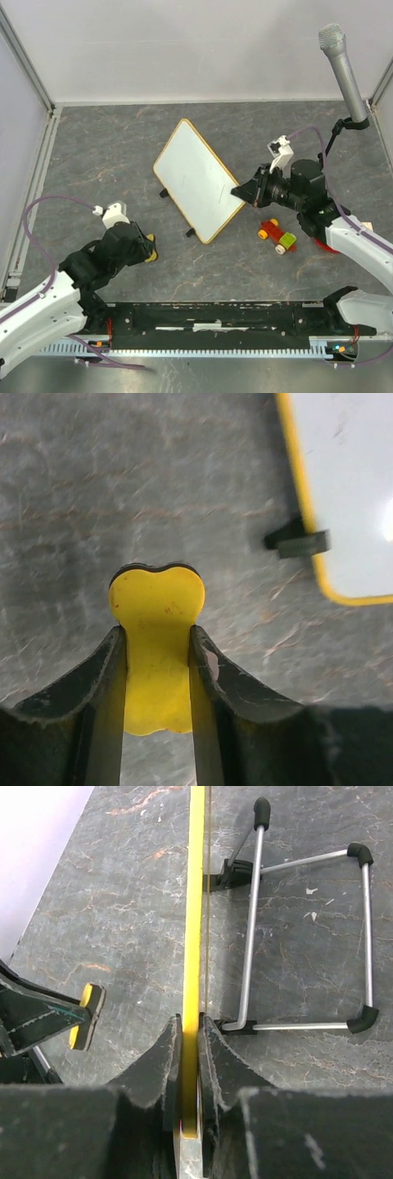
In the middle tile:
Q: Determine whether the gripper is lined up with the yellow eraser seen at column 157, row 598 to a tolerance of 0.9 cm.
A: No.
